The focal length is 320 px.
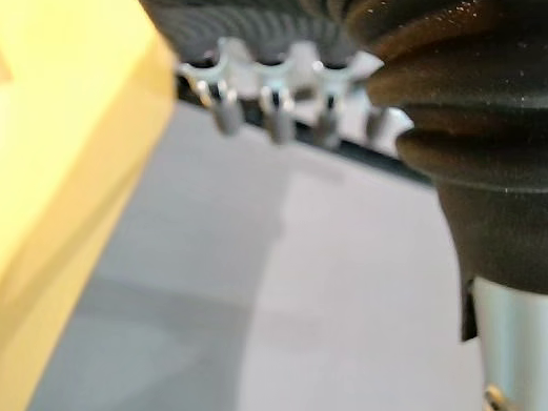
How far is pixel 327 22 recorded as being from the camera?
3.27 inches

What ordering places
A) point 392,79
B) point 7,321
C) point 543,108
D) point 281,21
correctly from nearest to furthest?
point 543,108
point 392,79
point 281,21
point 7,321

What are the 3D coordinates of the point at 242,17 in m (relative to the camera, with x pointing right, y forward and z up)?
(-0.009, 0.088, 0.052)

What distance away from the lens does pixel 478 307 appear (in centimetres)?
8.1

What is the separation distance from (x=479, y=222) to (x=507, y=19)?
41 millimetres

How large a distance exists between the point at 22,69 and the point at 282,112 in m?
0.156

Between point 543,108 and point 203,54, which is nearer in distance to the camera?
point 543,108

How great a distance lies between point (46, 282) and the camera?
0.995 feet

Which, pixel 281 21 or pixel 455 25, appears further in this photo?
pixel 281 21

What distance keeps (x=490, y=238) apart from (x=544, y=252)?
0.013 metres

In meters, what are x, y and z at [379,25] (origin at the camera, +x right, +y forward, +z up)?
(0.021, 0.063, 0.036)

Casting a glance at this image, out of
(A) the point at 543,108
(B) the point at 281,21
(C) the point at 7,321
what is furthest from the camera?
(C) the point at 7,321

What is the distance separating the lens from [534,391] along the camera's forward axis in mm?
68

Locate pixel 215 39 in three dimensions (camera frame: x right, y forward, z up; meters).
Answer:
(-0.018, 0.098, 0.051)

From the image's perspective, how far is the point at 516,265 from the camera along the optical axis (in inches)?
2.37

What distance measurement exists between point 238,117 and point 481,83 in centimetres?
11.2

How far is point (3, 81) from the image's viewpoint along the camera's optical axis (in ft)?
0.579

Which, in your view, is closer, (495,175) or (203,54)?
(495,175)

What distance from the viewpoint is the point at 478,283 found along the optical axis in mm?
77

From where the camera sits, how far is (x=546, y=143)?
47mm

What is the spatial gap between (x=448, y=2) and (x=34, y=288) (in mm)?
349

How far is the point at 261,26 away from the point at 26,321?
328 mm

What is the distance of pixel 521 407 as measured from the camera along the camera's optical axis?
0.080 m
